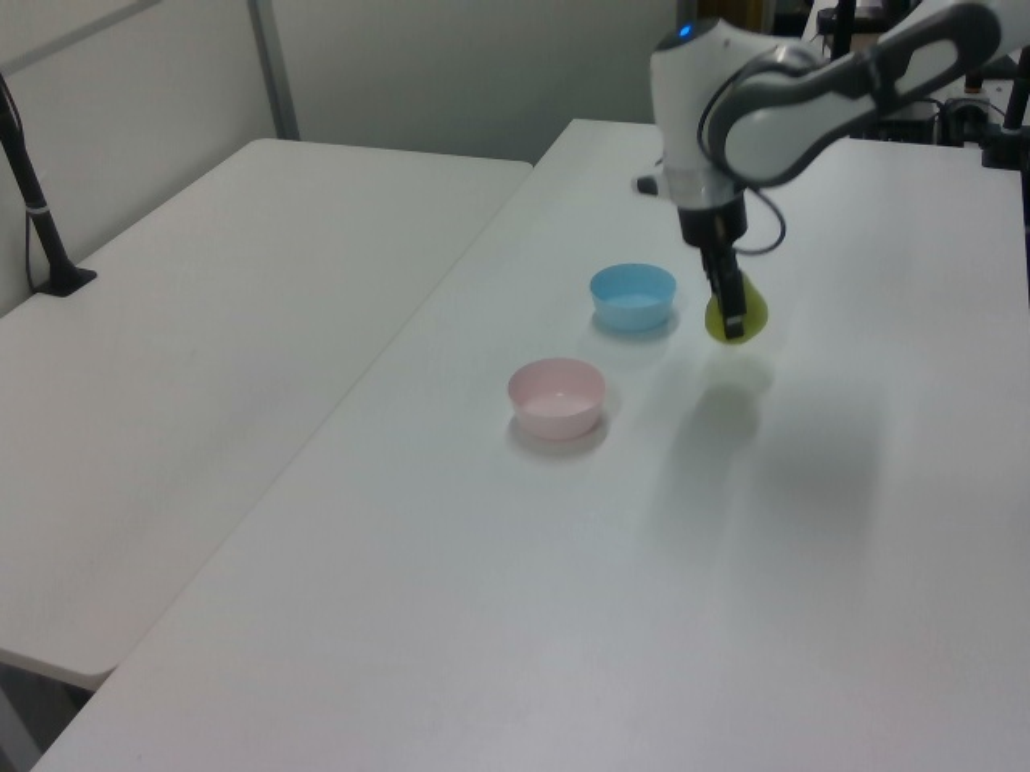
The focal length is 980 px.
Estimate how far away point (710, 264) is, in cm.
112.9
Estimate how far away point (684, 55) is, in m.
0.97
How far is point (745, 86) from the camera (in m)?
0.93
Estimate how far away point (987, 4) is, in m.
0.82
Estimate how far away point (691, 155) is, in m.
1.03
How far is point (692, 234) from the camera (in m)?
1.10
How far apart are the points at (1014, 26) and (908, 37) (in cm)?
8.7
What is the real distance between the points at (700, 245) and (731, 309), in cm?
8.2
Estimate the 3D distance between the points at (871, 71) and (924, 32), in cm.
5.0
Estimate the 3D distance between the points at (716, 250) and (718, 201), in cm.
6.2
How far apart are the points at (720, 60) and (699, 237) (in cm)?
19.7
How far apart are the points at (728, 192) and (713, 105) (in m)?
0.10
